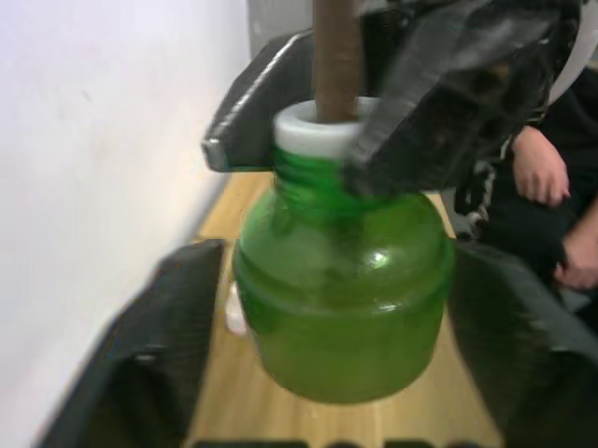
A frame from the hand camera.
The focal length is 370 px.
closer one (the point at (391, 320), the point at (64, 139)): the point at (391, 320)
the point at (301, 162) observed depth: 6.2 centimetres
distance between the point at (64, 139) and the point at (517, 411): 27.2 centimetres
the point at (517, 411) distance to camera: 6.5 centimetres
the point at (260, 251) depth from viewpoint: 7.6 centimetres
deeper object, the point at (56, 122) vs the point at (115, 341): the point at (56, 122)
